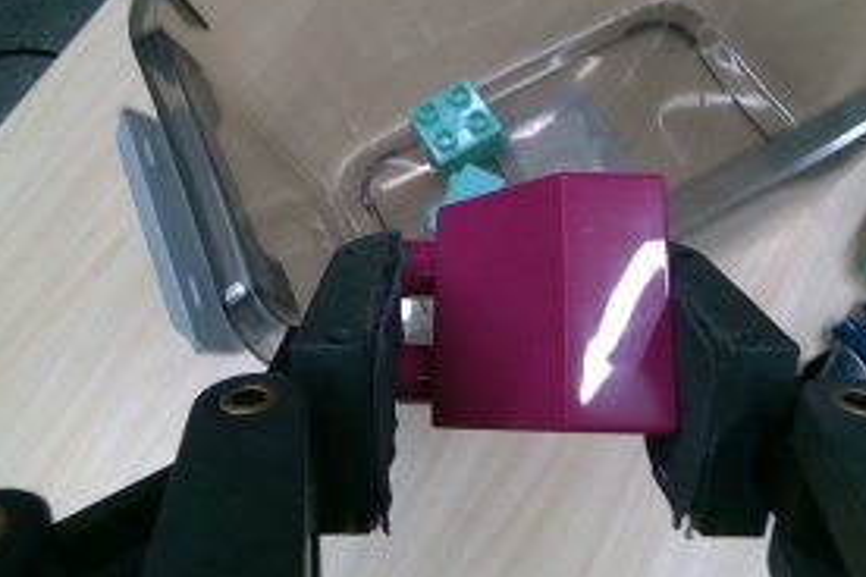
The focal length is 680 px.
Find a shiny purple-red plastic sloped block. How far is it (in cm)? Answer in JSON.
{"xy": [553, 355], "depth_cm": 8.9}
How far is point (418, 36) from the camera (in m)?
0.325
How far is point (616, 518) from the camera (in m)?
0.255
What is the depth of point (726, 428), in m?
0.076
